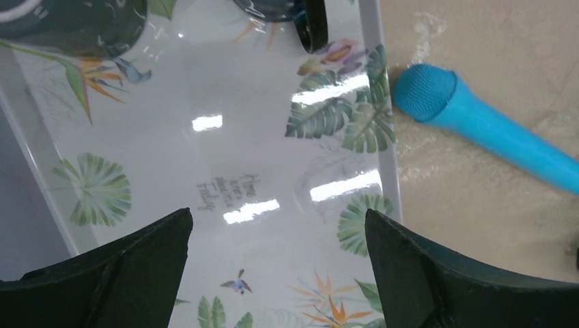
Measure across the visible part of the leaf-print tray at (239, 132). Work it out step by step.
Real size: about 32.0 cm
Opposite edges: (30, 164), (395, 164)
Size in pixels = 395 - 30 = 365 px
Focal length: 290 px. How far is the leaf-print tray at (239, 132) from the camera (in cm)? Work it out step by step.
Depth = focal length * real size / size in pixels = 290 * 32.0 / 365 = 25.4 cm
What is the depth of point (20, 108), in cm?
23.6
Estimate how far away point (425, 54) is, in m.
0.264
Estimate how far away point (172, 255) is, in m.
0.122
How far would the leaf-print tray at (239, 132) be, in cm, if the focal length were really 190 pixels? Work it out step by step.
Depth = focal length * real size / size in pixels = 190 * 32.0 / 365 = 16.7 cm
